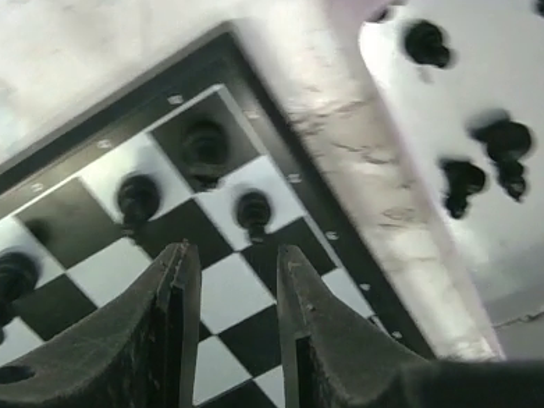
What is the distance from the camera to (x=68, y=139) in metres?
0.220

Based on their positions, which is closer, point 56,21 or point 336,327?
point 336,327

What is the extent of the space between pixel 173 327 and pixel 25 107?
0.521 ft

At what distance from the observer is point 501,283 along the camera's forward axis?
291mm

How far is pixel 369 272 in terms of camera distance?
264mm

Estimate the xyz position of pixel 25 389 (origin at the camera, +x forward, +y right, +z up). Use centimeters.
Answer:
(6.2, -2.5, -1.9)

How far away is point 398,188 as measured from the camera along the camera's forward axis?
0.863ft

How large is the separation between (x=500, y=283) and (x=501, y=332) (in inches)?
1.21

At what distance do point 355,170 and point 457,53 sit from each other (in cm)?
6.2

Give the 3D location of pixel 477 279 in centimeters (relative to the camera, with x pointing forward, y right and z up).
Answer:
(28.9, 9.7, -3.5)

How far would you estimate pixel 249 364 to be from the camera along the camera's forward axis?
0.924 ft

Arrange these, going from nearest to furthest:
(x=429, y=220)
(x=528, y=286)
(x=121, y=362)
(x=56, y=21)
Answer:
(x=121, y=362) → (x=56, y=21) → (x=429, y=220) → (x=528, y=286)

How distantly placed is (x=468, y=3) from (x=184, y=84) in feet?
0.363

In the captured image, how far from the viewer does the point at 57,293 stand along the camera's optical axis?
0.251 meters

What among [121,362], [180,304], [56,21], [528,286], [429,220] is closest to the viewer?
[121,362]

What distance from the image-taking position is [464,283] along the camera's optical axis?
0.949 feet

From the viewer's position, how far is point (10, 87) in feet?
0.734

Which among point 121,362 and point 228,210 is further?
point 228,210

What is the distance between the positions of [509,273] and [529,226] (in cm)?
2.6

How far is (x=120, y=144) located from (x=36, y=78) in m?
0.041

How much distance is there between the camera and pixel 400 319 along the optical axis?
0.279m

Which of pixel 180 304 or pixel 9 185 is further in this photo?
pixel 9 185

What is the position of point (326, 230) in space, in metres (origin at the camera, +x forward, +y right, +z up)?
(0.251, 0.022, -0.011)
